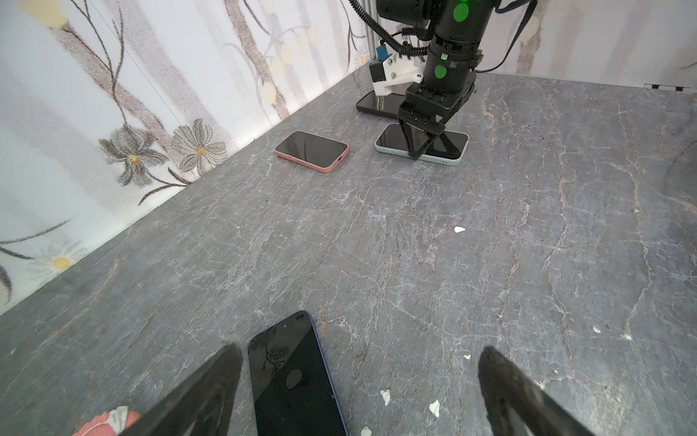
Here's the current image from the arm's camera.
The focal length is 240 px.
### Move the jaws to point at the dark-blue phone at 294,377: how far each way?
57 mm to the left, 141 mm down

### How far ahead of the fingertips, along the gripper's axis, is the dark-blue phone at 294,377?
79 mm

